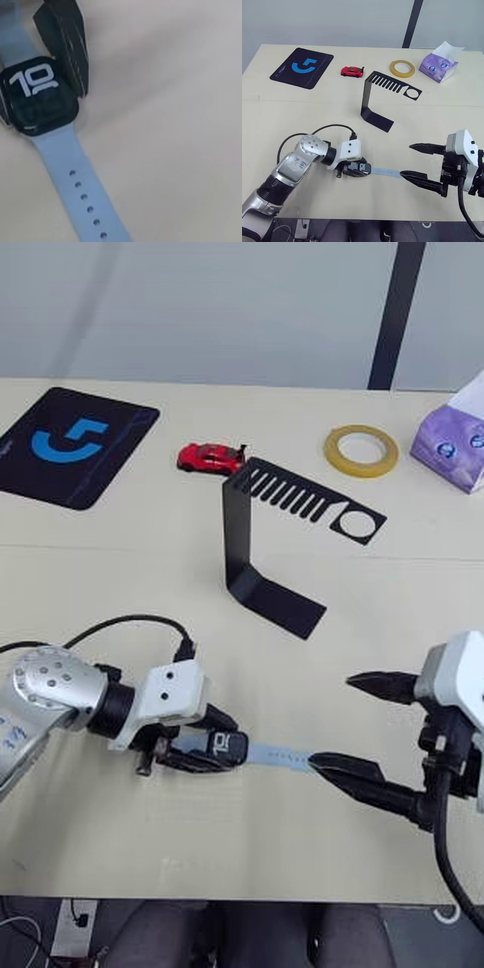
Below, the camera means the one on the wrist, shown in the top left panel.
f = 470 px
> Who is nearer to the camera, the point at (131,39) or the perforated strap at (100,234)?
The perforated strap at (100,234).
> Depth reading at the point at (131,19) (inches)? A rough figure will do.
10 inches.
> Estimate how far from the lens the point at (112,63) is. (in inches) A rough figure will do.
10 inches.
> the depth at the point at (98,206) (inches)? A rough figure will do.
8 inches.
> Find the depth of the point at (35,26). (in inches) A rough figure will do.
10 inches.
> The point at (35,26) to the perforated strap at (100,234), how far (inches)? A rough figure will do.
5 inches.
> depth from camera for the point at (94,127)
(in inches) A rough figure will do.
9 inches.
